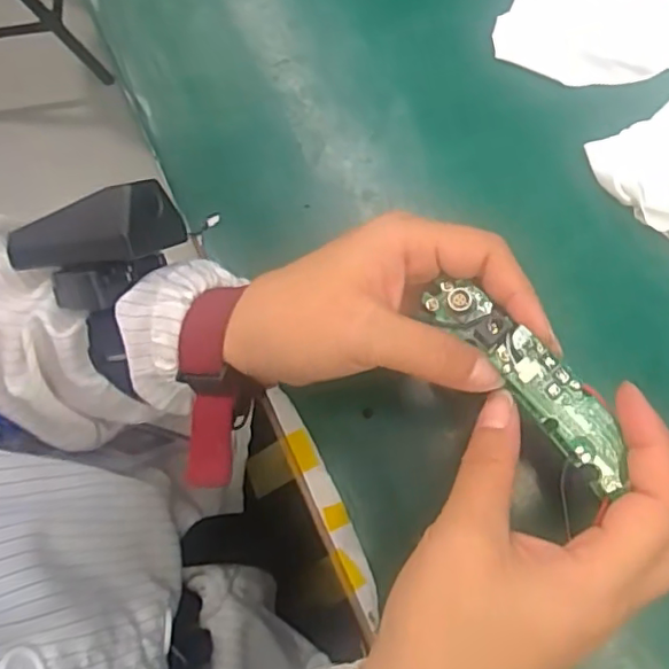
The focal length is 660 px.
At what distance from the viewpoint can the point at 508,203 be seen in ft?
1.15

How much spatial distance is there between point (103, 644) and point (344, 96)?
290mm

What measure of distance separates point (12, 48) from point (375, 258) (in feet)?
3.69

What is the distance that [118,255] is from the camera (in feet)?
0.89

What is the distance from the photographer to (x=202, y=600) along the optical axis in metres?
0.41

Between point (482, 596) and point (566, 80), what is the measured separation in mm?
287

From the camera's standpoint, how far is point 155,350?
0.28 m

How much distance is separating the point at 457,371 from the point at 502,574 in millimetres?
69

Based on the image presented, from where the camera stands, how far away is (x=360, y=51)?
38.6 centimetres

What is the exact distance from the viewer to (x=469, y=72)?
0.37m

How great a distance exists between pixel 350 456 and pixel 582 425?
5.27 inches

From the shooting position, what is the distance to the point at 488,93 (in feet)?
1.20

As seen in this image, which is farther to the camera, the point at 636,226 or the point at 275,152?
the point at 275,152

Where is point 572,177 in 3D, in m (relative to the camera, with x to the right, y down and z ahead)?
(0.132, -0.088, 0.344)

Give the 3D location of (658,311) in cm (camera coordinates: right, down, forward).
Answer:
(17.0, -1.2, 32.6)

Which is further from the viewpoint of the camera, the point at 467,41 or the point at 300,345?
the point at 467,41

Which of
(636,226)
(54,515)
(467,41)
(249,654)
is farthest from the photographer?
(249,654)

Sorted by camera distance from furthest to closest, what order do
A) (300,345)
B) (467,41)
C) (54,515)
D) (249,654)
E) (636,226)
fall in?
1. (249,654)
2. (467,41)
3. (636,226)
4. (54,515)
5. (300,345)

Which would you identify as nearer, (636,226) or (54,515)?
(54,515)

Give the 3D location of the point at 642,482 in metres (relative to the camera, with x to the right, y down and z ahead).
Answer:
(0.103, 0.049, 0.215)

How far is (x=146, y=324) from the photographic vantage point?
0.28 m

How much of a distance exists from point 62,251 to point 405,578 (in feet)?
0.59

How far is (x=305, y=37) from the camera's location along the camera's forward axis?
395mm
